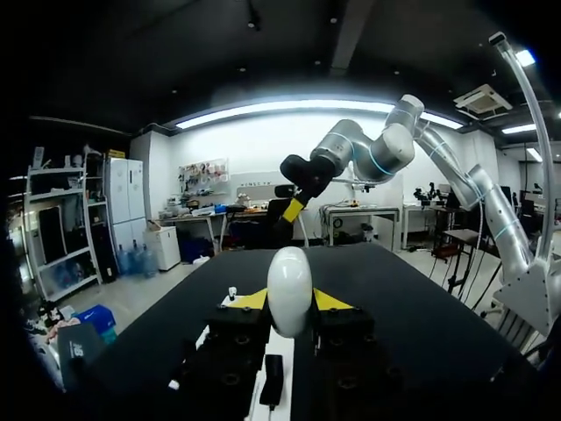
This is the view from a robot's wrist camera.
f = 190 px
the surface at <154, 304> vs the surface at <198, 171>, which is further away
It's the surface at <198, 171>.
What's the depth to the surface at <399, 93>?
That's 2.30 m.
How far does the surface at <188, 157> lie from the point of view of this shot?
About 3.17 m from the camera.
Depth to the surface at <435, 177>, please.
Roughly 2.89 m.
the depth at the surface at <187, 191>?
Somewhere near 3.23 m.
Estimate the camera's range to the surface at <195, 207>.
3.14 m.
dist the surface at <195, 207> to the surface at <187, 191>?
My estimate is 0.45 m.
